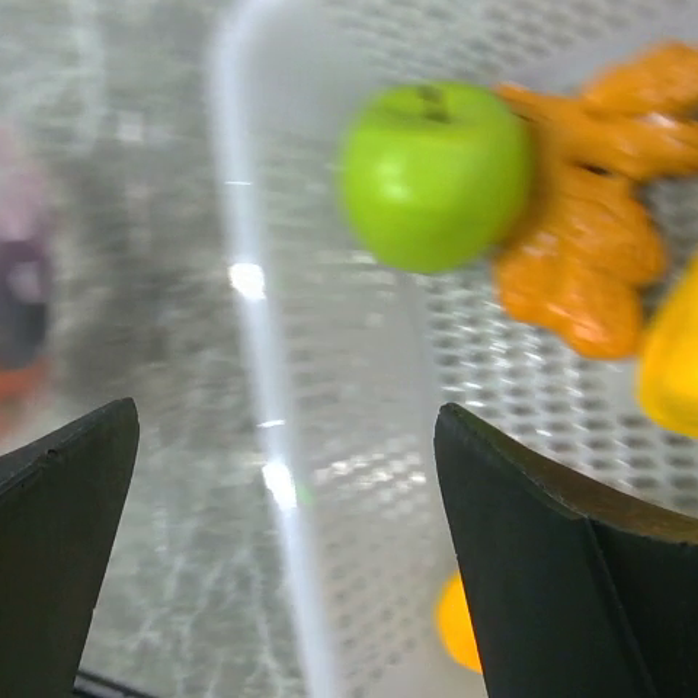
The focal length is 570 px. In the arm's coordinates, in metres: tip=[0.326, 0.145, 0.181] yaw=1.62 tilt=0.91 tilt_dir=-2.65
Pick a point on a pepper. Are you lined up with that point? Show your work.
Pepper: at (695, 377)
Where the gripper would land if lowered straight down: (454, 358)
Offset right in the image ~ 0.099 m
Offset up in the image ~ 0.003 m
Image right, in the arm's axes = (cos(yaw), sin(yaw)) = (cos(1.62), sin(1.62)) = (-0.049, 0.999)
Image up, in the arm's axes = (-sin(yaw), cos(yaw)) = (-0.999, -0.049)
Move = offset right * image right + offset up * image up = 0.099 * (-0.049, 0.999) + 0.003 * (-0.999, -0.049) = (-0.008, 0.099) m
Goal = tip + move = (0.326, 0.145) + (-0.008, 0.099) = (0.318, 0.244) m
Distance to move = sqrt((-0.008)**2 + 0.099**2) = 0.099 m
Lined up (within 0.02 m)? 0.099 >= 0.02, so no
